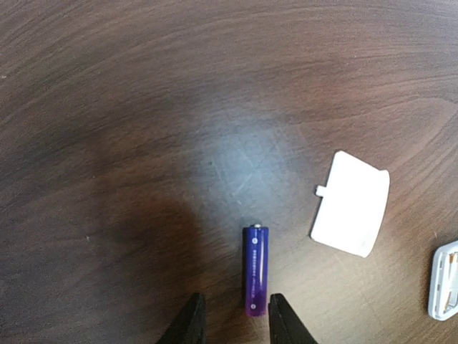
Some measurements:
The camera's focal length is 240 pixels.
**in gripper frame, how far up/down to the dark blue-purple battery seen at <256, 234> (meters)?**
up: 0.022 m

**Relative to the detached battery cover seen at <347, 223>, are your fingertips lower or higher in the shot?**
lower

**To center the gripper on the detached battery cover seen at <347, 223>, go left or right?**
right

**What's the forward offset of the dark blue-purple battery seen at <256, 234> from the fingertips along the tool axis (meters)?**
0.022 m

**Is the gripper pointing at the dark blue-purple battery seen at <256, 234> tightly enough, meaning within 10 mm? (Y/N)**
N

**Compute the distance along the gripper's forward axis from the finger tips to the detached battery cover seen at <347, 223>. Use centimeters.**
3.4 cm

